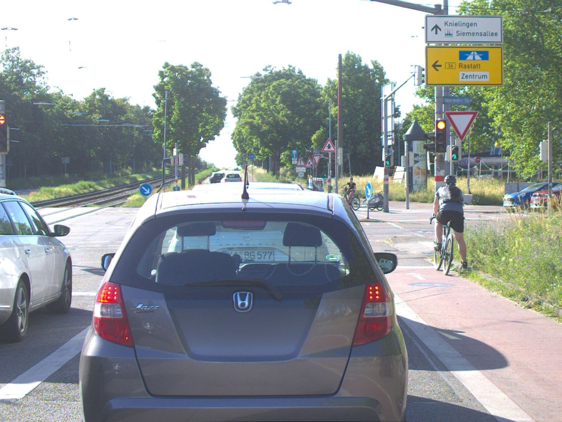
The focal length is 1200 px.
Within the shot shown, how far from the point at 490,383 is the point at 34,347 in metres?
4.48

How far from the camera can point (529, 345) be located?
1191 centimetres

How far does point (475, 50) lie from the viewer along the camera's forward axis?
98.0ft

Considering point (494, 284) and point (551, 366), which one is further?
point (494, 284)

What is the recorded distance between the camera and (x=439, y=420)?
810cm

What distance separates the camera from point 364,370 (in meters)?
5.77

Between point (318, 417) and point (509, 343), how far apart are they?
6.78 metres

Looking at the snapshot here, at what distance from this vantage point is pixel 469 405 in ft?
28.2

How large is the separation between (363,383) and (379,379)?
102 mm

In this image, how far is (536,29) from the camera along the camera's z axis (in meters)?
75.1

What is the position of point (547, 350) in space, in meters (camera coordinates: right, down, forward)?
(2.56, 1.33, 11.53)

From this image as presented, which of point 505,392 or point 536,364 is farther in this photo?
point 536,364

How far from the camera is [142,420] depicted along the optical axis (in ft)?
18.8

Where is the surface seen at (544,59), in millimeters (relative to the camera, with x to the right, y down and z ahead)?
(16329, -9295, 74296)

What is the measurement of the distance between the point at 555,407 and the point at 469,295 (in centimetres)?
848

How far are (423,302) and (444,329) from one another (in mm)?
2922

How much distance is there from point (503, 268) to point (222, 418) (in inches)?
546

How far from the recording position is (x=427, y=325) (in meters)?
13.6

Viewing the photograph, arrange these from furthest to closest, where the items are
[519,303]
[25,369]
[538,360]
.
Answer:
[519,303]
[538,360]
[25,369]

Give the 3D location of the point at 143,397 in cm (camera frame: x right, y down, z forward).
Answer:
(-66, 89, 578)

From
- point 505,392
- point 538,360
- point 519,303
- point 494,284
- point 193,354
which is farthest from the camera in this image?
point 494,284

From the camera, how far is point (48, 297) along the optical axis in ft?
42.2

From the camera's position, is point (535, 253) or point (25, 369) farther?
point (535, 253)
